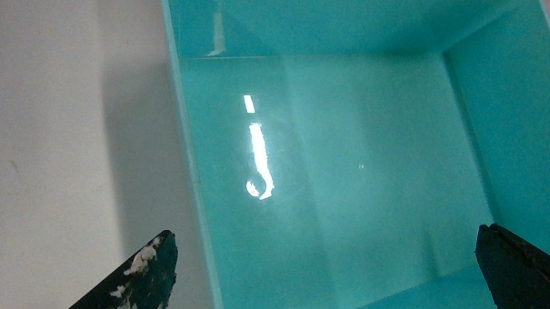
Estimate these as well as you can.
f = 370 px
- Would the bin at (345, 169) remain out ahead of the end effector after it moves 0.1 m forward? Answer yes or no.
- yes
